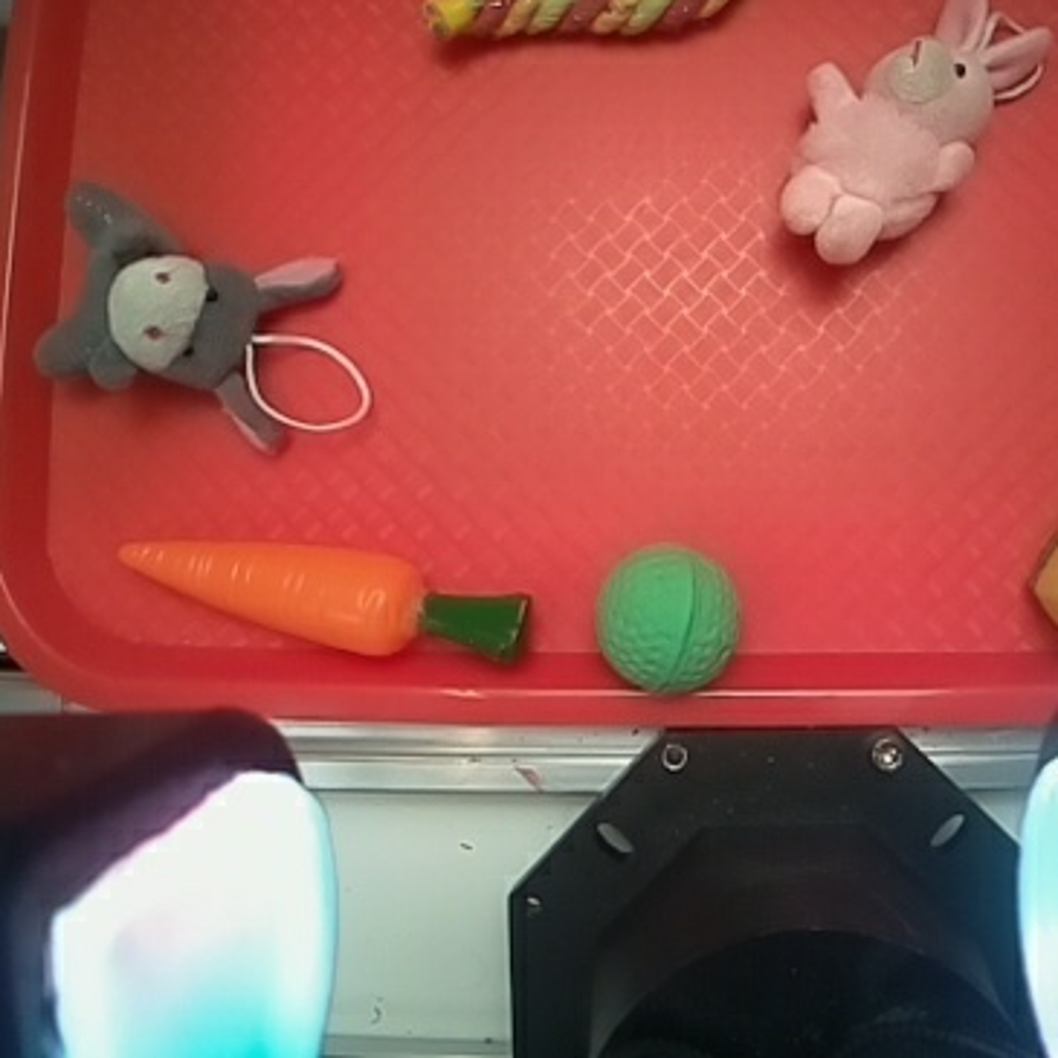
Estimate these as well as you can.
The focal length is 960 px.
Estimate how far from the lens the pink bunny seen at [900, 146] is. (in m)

0.260 meters, roughly.

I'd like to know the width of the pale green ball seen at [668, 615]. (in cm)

Around 3.7 centimeters, I'd say.

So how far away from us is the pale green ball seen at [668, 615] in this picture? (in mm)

Somewhere near 244 millimeters.

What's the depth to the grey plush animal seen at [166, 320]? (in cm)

The depth is 26.8 centimeters.

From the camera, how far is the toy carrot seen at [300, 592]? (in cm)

Its depth is about 27.1 centimeters.

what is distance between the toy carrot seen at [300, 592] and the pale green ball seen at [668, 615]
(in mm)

approx 108 millimeters

